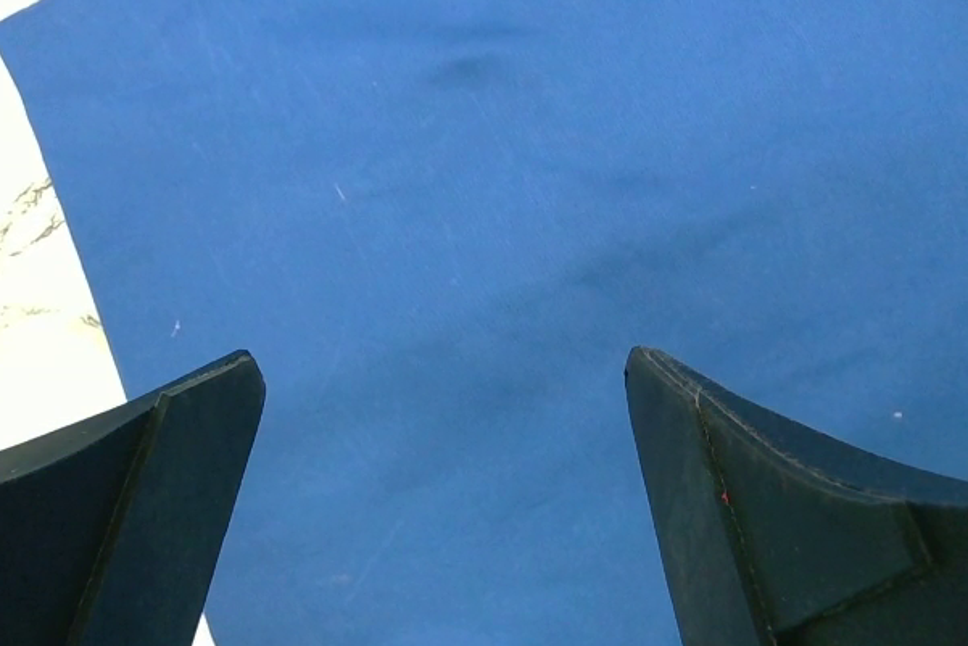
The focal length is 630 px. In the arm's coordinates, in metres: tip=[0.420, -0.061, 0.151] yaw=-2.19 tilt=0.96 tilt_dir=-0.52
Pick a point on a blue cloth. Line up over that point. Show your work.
Blue cloth: at (429, 149)
Going straight down, the gripper lands at: (497, 349)
Offset right in the picture ~ -0.029 m
Offset up in the picture ~ 0.089 m
Picture right, in the arm's axes = (cos(yaw), sin(yaw)) = (cos(-2.19), sin(-2.19)) = (-0.580, -0.814)
Picture up, in the arm's axes = (-sin(yaw), cos(yaw)) = (0.814, -0.580)
Move = offset right * picture right + offset up * picture up = -0.029 * (-0.580, -0.814) + 0.089 * (0.814, -0.580) = (0.089, -0.028) m
New position = tip + move = (0.420, -0.061) + (0.089, -0.028) = (0.509, -0.089) m
Distance to move = sqrt(0.089**2 + (-0.028)**2) = 0.093 m
Already lined up (within 0.02 m)? 0.093 >= 0.02, so no
